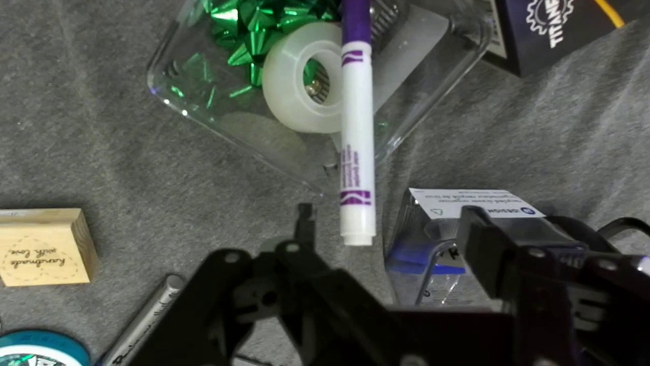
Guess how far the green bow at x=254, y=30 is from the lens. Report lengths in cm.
18.4

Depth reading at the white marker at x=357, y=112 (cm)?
16.6

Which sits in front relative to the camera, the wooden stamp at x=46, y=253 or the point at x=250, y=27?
point at x=250, y=27

